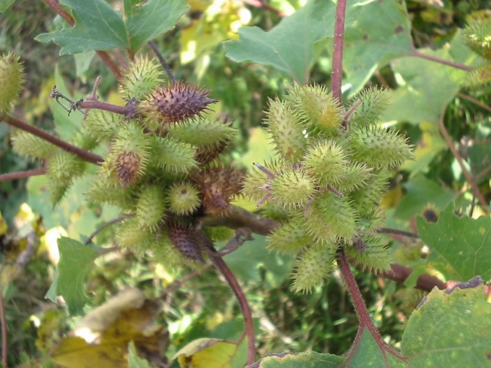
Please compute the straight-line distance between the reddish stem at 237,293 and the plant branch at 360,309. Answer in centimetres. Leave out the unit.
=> 5.4
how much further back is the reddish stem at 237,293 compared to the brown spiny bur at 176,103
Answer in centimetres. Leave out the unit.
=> 5.0
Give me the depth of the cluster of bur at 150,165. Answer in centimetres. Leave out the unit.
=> 27.2
